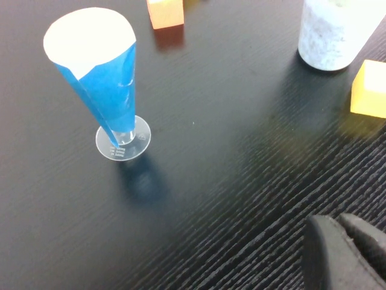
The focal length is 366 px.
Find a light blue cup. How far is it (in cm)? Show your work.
Location: (332, 37)
Edge pixels: (299, 35), (371, 35)
Apparent span = 371 - 299 = 72 px
Real span ~ 6.7 cm
Depth = focal length * real span / apparent span = 366 * 6.7 / 72 = 34.1 cm
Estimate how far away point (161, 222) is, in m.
0.309
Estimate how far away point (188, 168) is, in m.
0.335
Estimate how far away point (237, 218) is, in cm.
30.9
